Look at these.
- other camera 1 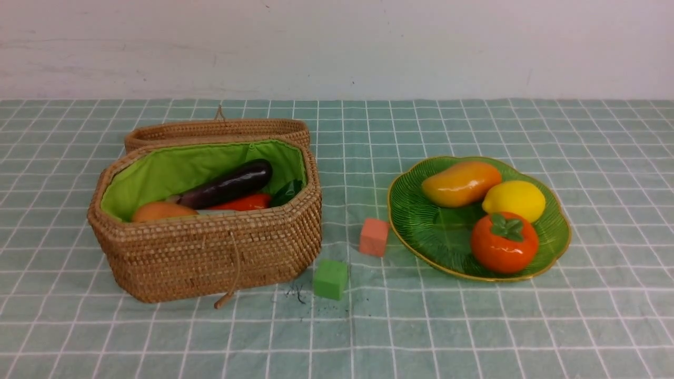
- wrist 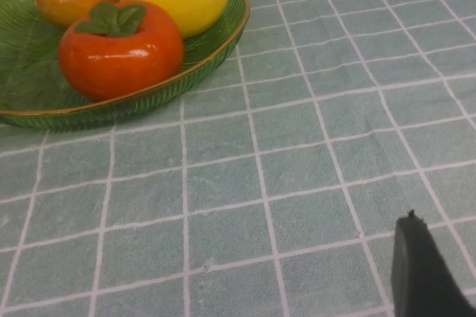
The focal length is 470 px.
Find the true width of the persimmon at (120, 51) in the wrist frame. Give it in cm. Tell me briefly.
8.4 cm or so.
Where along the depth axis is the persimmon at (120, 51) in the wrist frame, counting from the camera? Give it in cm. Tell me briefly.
Approximately 31.4 cm.
